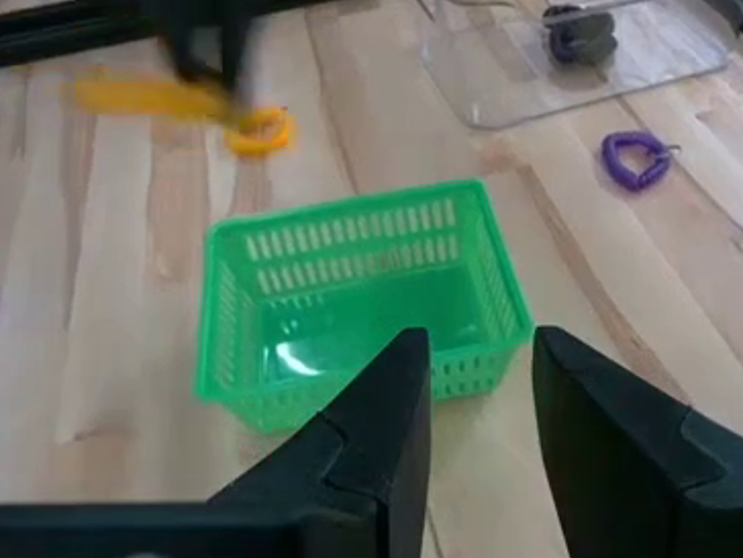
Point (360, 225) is 1.7 inches above the table.
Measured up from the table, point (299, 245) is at 1.4 inches.
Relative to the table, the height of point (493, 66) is 2.0 inches.
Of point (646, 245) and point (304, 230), point (304, 230) is higher.
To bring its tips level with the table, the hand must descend 8.2 inches.
